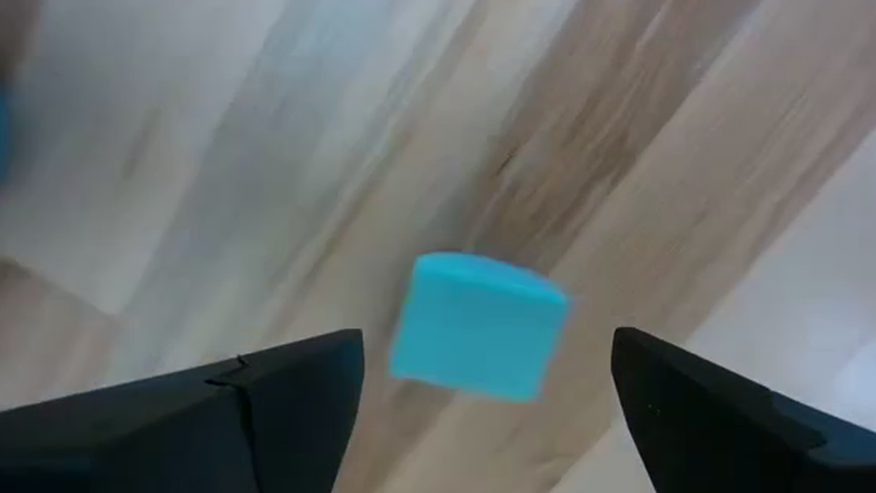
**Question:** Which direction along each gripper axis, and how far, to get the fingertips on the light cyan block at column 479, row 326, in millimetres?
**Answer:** 1mm left, then 2mm up, then 8mm forward

